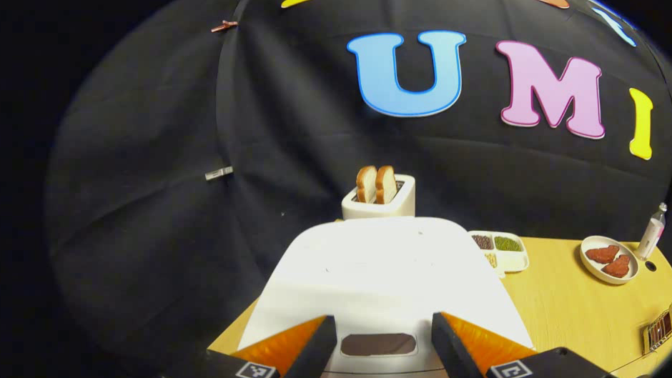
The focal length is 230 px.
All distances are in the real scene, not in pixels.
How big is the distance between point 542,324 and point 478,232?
338 mm

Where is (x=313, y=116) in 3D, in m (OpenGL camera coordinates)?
(-0.076, 0.252, -0.673)

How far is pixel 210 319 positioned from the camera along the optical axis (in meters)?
0.658

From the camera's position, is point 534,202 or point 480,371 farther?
point 534,202

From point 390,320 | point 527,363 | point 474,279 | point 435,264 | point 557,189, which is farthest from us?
point 557,189

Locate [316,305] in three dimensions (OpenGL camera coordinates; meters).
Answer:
(-0.022, -0.119, -0.184)

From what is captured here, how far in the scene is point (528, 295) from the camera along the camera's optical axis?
25.6 cm

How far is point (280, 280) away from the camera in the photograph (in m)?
0.225

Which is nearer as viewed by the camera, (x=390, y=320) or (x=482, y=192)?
(x=390, y=320)

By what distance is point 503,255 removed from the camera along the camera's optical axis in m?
0.381

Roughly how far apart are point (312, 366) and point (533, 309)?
0.388 meters

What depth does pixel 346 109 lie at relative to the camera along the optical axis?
2.064 feet

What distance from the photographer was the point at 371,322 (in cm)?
15.6

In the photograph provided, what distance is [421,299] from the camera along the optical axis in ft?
0.557

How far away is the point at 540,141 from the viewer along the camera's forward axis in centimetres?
41.8

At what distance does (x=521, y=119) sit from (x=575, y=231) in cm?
45.0

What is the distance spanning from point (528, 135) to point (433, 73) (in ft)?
1.037
